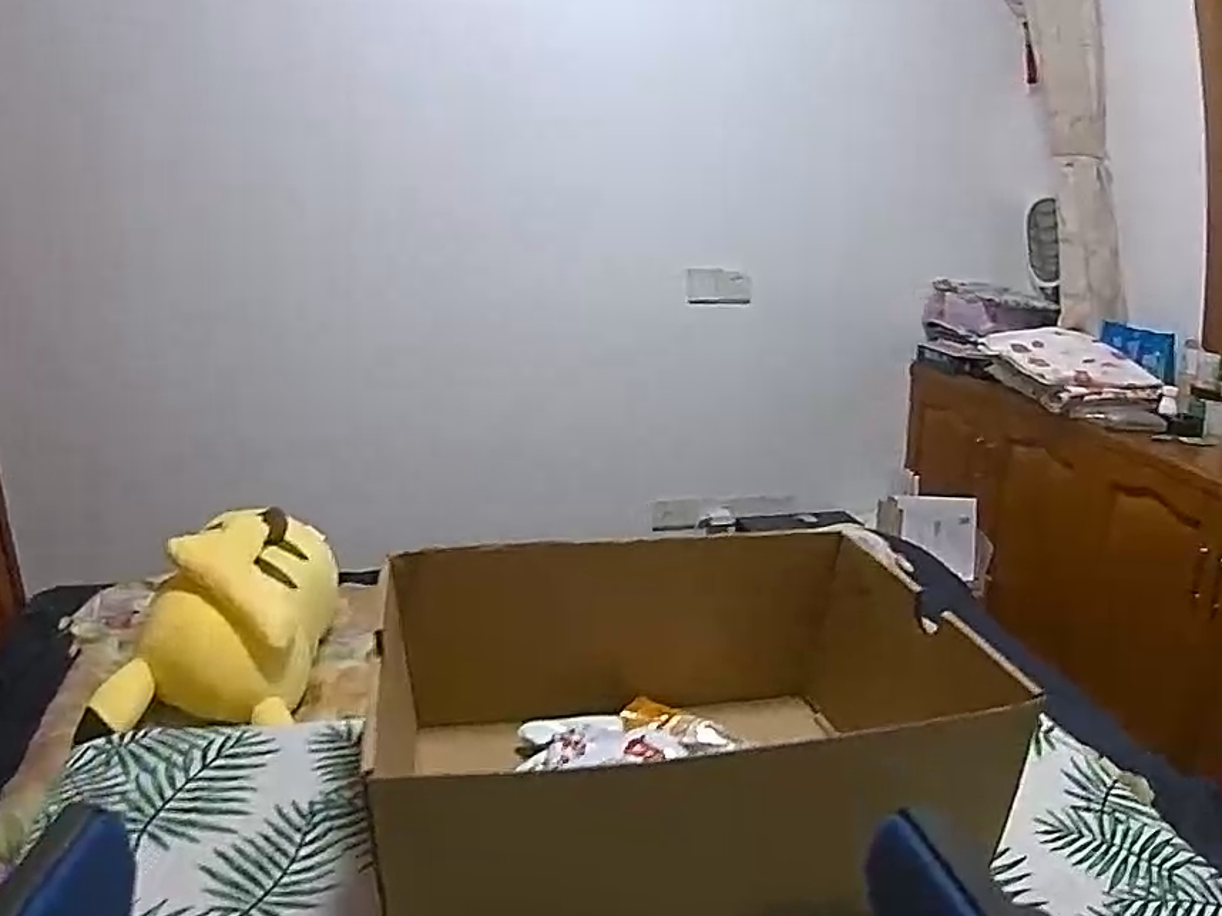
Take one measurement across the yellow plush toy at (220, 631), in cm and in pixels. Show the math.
True size ~ 22.0 cm
Endpoints: (154, 599), (308, 674)
Apparent size = sqrt((308 - 154)**2 + (674 - 599)**2) = 171 px
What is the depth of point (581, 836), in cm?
34.2
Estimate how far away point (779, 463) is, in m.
2.34
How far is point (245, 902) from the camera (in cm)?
42.3
